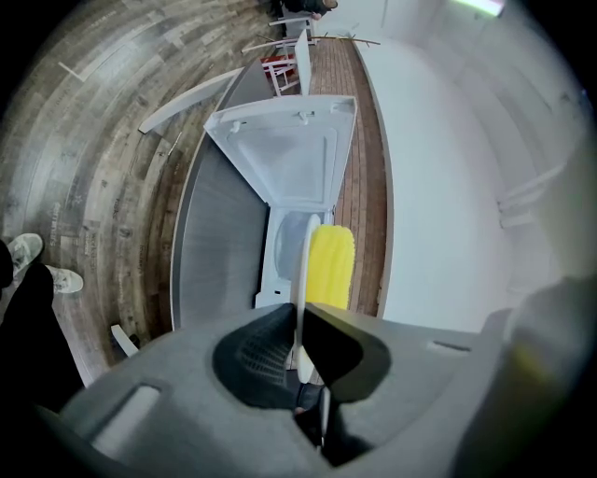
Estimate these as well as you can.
Operator: What's the camera's distance to the corn at pixel (331, 266)?
Robot: The corn at pixel (331, 266) appears at a camera distance of 132 millimetres.
Operator: Can you tell me whether the spot at (318, 175) or the spot at (184, 278) is closer to the camera?
Robot: Of the two, the spot at (318, 175) and the spot at (184, 278), the one nearest the camera is the spot at (184, 278).
Operator: How far is the spot at (346, 117) from where the picture was taken?
Robot: The camera is separated from the spot at (346, 117) by 151 millimetres.
